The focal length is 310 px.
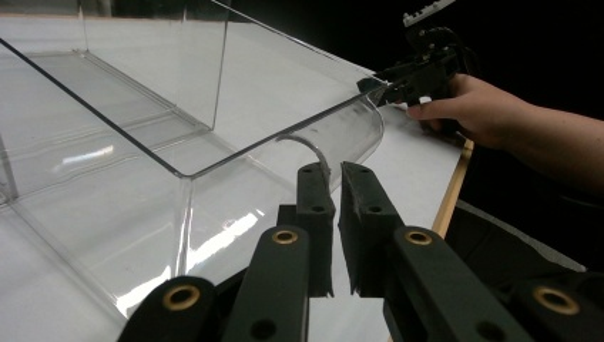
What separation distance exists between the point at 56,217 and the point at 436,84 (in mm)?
384

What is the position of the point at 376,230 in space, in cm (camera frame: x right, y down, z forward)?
(1.9, 1.5, 7.7)

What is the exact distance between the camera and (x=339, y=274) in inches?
7.26

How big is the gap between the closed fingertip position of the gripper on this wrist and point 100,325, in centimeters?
11.1

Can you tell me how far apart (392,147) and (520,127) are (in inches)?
6.01

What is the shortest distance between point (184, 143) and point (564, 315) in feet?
0.81

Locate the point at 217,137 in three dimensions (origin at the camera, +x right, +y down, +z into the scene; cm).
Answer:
(-7.4, -3.0, 27.0)

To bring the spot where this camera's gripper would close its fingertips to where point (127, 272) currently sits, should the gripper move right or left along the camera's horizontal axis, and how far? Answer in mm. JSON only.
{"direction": "left", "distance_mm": 95}

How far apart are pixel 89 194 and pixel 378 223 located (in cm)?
17.9

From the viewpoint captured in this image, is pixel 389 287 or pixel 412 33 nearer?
pixel 389 287

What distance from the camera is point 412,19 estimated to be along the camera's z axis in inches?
14.41

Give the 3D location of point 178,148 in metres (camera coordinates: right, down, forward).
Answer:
(-0.097, -0.018, 0.242)

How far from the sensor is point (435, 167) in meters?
0.34

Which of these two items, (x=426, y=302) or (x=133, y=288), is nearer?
(x=426, y=302)

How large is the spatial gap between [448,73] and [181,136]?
0.32 meters

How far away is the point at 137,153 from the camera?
8.82 inches

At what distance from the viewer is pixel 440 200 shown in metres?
0.29

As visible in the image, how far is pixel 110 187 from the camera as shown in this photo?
191 mm

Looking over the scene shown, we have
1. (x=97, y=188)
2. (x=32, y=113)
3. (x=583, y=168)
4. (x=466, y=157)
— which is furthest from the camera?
(x=466, y=157)

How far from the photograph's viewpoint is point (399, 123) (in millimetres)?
426

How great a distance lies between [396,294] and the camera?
72 mm

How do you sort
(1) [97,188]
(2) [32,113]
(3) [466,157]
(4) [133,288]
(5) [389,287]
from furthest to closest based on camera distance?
1. (3) [466,157]
2. (2) [32,113]
3. (1) [97,188]
4. (4) [133,288]
5. (5) [389,287]

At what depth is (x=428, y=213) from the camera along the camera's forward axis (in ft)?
0.86

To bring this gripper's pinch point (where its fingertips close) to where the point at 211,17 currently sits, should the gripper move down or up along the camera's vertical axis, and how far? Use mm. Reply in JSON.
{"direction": "up", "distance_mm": 119}

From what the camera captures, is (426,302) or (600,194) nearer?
(426,302)

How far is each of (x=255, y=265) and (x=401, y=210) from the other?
0.711 ft

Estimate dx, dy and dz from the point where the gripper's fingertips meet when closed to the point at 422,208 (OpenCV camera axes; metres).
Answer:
(0.094, 0.025, 0.153)
